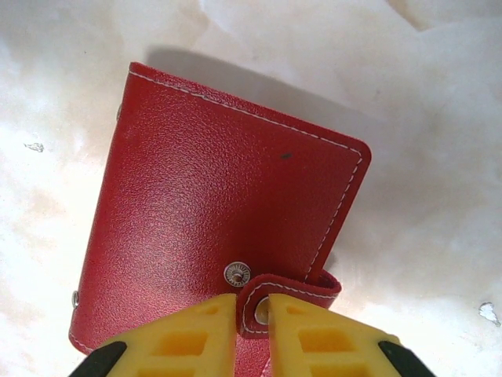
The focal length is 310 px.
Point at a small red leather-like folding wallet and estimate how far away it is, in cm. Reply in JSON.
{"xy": [227, 195], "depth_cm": 9.0}
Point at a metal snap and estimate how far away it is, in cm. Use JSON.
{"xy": [238, 272], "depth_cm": 9.6}
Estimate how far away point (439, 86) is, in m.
0.095
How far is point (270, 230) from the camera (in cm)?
9.2
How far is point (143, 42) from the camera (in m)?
0.099
